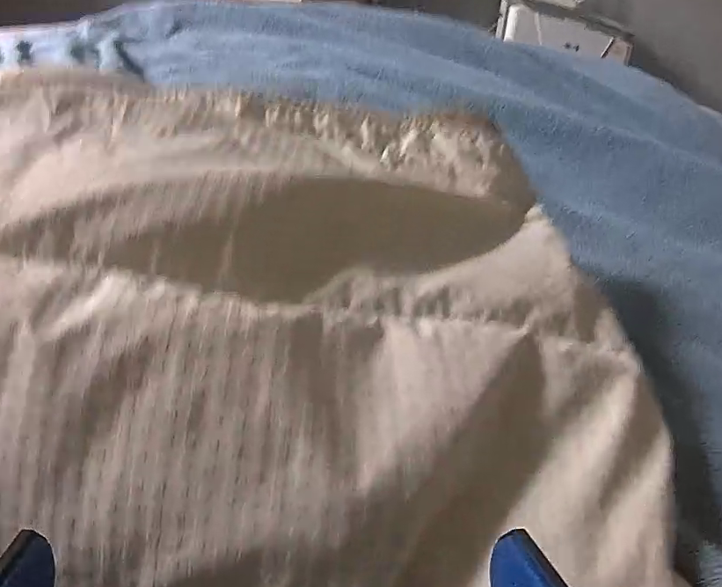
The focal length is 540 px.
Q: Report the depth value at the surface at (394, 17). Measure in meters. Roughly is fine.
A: 0.65
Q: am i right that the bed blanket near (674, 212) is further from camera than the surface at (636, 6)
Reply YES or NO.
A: NO
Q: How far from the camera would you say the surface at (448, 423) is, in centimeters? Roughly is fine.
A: 14
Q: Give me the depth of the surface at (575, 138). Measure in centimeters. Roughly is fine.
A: 44
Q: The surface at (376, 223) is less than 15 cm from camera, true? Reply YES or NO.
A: NO
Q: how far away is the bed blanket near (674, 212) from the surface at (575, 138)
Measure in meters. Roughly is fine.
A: 0.11
